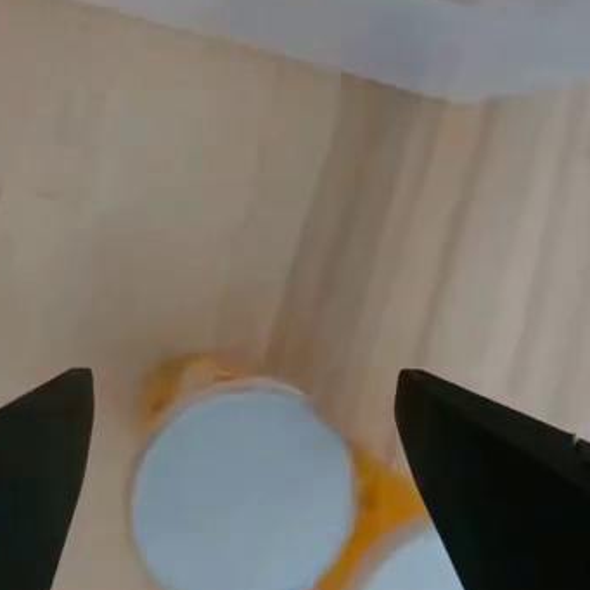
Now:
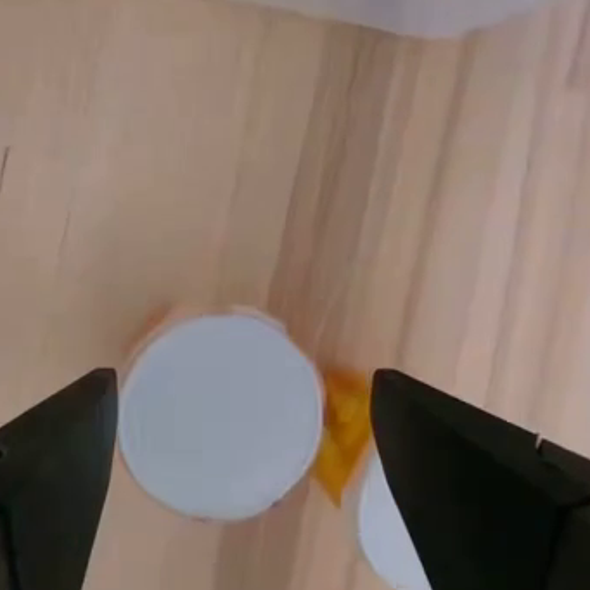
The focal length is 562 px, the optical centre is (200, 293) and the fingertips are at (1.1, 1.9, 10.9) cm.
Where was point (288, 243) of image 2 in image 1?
[290, 303]
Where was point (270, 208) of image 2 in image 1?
[274, 265]
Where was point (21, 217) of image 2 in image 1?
[8, 259]
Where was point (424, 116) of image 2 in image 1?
[441, 181]
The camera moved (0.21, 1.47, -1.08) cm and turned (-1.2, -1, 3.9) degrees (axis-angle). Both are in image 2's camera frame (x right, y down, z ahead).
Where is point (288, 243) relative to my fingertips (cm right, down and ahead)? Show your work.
In image 1: (290, 303)
Lens distortion: small
With the camera's turn undone = (290, 303) rotated by (1.2, 1, -3.9) degrees = (300, 285)
Disparity in y = 285 - 243 = 42 px
Pixels from centre = 285 - 293 = -8 px
Depth = (focal length * move down - pixels from centre * move ahead) / disparity = (562 * 1.47 - (-8) * (-1.08)) / 42 = (826.14 - 8.64) / 42 = 817.5 / 42 = 19.5 cm
Right of the camera = (x - centre x) * depth / focal length = (288 - 200) * 19.5 / 562 = 3.1 cm
Down from the camera = (y - centre y) * depth / focal length = (243 - 293) * 19.5 / 562 = -1.7 cm
Offset = (right, down, depth) - fingertips = (3.1, -1.7, 19.5) - (1.1, 1.9, 10.9) = (2.0, -3.6, 8.6) cm
Is that point where the fingertips would close? no
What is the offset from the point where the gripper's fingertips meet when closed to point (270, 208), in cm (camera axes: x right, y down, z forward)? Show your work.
In image 1: (274, 265)
Lens distortion: small
With the camera's turn undone = (274, 265) rotated by (1.2, 1, -3.9) degrees = (282, 248)
Disparity in y = 248 - 208 = 40 px
Pixels from centre = 248 - 293 = -45 px
Depth = (focal length * move down - pixels from centre * move ahead) / disparity = (562 * 1.47 - (-45) * (-1.08)) / 40 = (826.14 - 48.6) / 40 = 777.54 / 40 = 19.4 cm
Right of the camera = (x - centre x) * depth / focal length = (270 - 200) * 19.4 / 562 = 2.4 cm
Down from the camera = (y - centre y) * depth / focal length = (208 - 293) * 19.4 / 562 = -2.9 cm
Offset = (right, down, depth) - fingertips = (2.4, -2.9, 19.4) - (1.1, 1.9, 10.9) = (1.3, -4.8, 8.5) cm
Is that point where the fingertips would close? no
